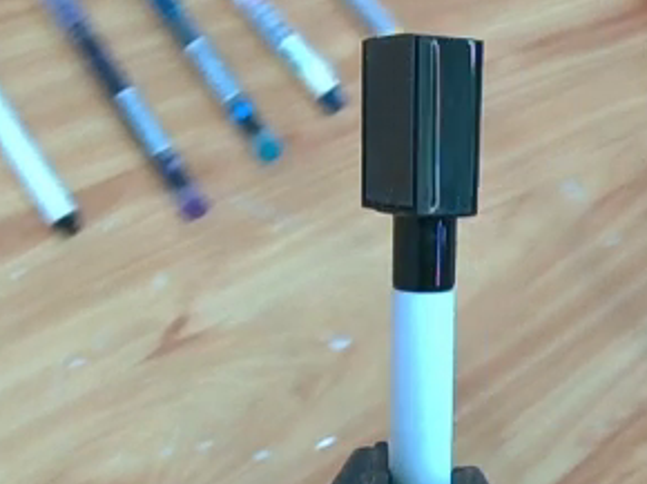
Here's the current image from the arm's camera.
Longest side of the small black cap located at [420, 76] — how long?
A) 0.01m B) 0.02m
B
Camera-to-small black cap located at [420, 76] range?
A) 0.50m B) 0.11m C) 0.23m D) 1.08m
B
